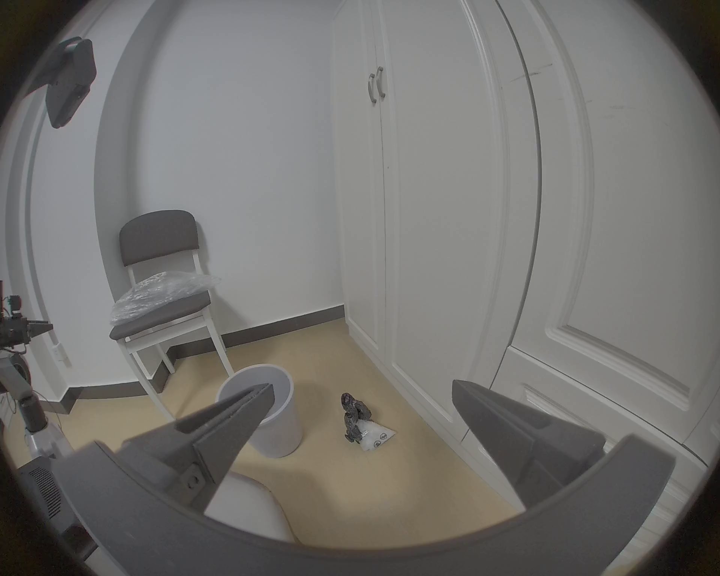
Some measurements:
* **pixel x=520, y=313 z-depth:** 26.1 centimeters
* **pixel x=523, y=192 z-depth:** 21.4 centimeters
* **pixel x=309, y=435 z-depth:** 54.7 centimeters
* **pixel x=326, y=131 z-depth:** 87.9 centimeters
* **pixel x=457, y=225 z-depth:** 34.1 centimeters
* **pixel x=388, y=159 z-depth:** 45.9 centimeters
